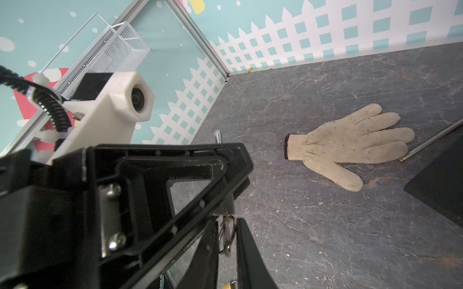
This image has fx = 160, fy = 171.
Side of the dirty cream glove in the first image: right.
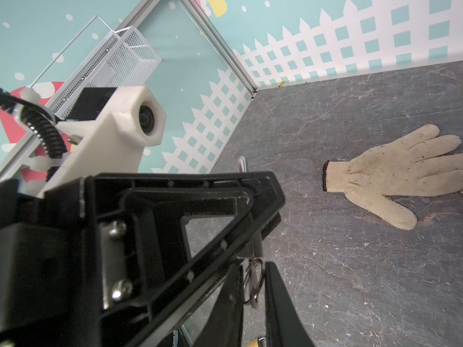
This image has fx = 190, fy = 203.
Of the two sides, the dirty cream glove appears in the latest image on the right.
